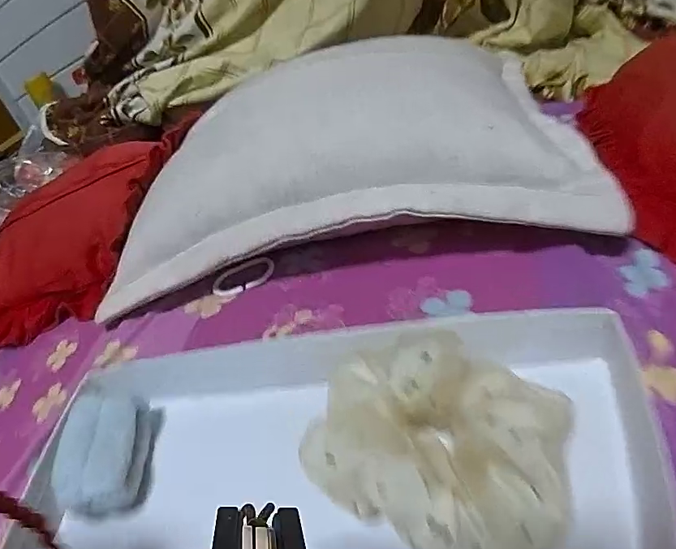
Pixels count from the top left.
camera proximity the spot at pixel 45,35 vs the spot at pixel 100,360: The spot at pixel 100,360.
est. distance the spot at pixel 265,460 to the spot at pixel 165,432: 7.9 centimetres.
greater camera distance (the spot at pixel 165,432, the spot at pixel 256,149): The spot at pixel 256,149.
